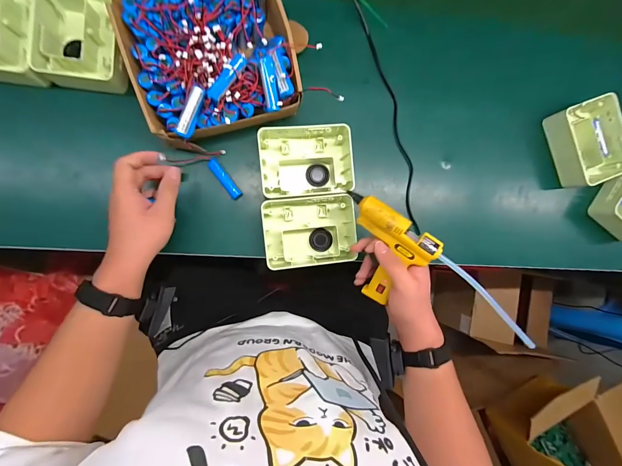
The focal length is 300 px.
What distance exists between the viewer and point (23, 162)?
27.80 inches

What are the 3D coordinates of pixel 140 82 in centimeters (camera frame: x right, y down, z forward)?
(-22.4, -19.8, 39.6)

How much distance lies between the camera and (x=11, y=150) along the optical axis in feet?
2.212

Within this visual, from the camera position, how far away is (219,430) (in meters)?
0.270

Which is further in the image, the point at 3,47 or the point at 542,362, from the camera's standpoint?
the point at 542,362

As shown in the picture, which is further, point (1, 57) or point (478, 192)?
point (478, 192)

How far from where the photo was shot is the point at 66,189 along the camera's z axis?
2.662ft

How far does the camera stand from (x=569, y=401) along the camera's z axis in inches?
29.17

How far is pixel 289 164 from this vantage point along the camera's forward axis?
484 millimetres

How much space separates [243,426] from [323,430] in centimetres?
7.6

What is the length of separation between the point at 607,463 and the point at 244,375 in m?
1.127

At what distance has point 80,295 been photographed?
358mm

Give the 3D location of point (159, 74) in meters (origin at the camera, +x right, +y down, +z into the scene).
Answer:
(-0.202, -0.212, 0.401)

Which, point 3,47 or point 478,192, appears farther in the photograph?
point 478,192

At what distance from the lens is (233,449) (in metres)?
0.254

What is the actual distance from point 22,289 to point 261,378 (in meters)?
0.821

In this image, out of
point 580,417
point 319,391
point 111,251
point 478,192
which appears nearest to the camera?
point 319,391

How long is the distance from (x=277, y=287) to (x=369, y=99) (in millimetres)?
386

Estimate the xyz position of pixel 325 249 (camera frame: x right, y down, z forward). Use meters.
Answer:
(0.025, 0.028, 0.500)

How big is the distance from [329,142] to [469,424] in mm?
453

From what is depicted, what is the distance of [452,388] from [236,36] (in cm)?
56.1

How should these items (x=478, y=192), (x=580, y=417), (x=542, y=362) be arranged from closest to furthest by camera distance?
1. (x=478, y=192)
2. (x=580, y=417)
3. (x=542, y=362)

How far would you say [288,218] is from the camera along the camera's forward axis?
0.493 meters
